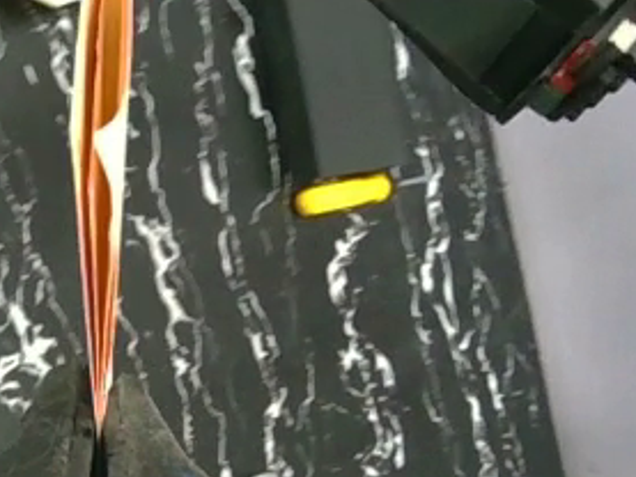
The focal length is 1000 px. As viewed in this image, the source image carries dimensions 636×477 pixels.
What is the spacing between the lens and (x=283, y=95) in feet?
2.090

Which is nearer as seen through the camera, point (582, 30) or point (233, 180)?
point (582, 30)

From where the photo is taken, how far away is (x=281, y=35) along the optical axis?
2.080 feet

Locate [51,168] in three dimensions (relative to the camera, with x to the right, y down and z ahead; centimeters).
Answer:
(-13.6, -3.6, 49.4)

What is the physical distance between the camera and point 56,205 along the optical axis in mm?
494

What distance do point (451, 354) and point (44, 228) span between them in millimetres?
375

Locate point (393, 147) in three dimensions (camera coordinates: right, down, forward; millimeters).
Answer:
(48, -61, 700)

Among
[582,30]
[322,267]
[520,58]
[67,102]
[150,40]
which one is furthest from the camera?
[322,267]

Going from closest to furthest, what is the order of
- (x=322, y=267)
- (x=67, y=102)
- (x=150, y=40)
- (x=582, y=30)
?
(x=582, y=30)
(x=67, y=102)
(x=150, y=40)
(x=322, y=267)

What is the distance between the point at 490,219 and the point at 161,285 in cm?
37.1

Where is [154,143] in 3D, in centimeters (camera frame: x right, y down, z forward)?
(-9.2, -5.4, 55.5)

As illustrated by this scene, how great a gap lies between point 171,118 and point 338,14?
16.0 cm

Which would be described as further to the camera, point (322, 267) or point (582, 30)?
point (322, 267)

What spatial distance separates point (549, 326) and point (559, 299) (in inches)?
0.97

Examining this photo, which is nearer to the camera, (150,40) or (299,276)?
(150,40)

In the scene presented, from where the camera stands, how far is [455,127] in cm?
81.7

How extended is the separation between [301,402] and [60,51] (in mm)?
261

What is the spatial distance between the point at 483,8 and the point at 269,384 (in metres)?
0.282

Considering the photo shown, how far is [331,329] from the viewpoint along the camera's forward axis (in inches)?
25.87

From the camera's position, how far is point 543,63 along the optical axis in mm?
385

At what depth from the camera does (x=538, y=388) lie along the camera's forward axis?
86.5 cm

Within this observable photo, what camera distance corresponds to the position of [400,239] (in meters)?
0.736

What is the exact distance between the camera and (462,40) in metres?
0.401
